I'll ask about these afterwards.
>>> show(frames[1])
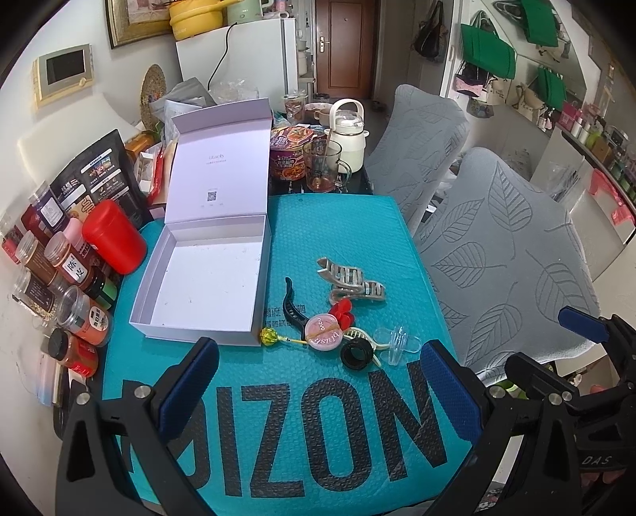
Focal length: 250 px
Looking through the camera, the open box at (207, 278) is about 41.6 cm away.
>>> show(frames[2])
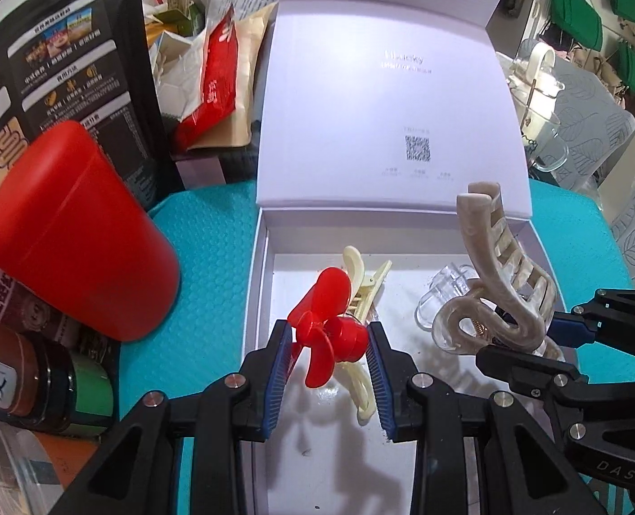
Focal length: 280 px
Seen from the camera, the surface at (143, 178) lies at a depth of 20.6 cm.
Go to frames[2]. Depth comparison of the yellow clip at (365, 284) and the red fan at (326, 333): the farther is the yellow clip.
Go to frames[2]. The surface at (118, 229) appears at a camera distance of 13.4 cm.
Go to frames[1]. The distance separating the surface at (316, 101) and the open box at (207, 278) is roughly 269.4 cm.
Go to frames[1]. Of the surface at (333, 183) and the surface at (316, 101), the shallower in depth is the surface at (333, 183).
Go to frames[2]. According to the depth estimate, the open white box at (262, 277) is 17.6 cm from the camera.
